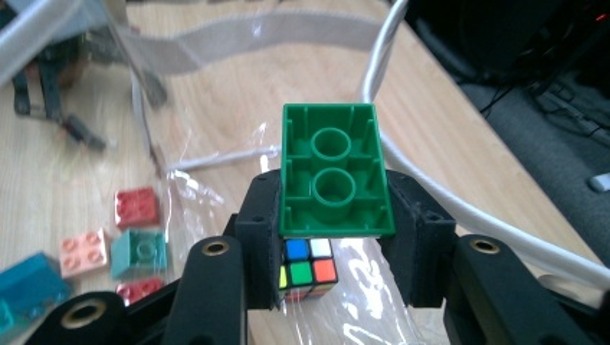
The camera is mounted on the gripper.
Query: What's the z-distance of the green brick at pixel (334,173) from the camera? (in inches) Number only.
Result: 3.6
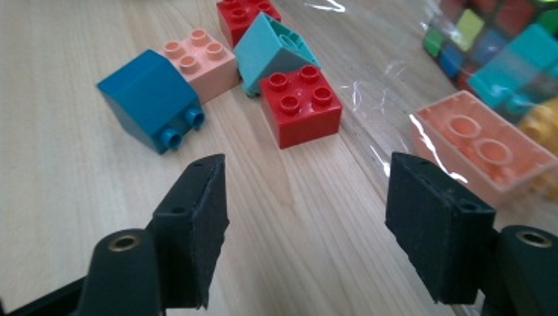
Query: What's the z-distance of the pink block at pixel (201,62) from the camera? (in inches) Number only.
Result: 6.7
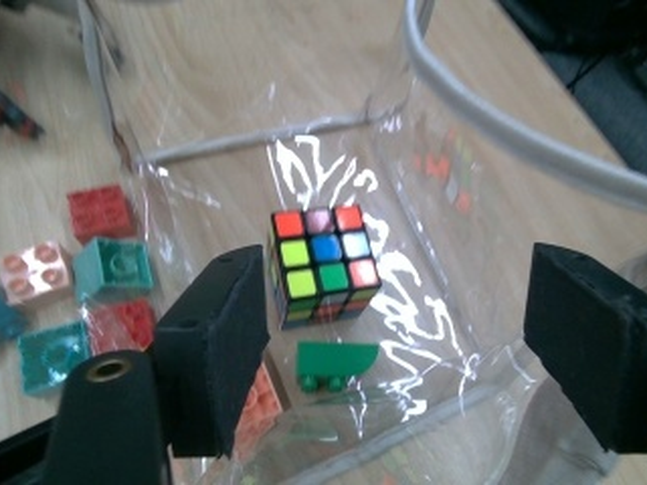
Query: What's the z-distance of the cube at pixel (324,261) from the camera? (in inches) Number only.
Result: 9.9
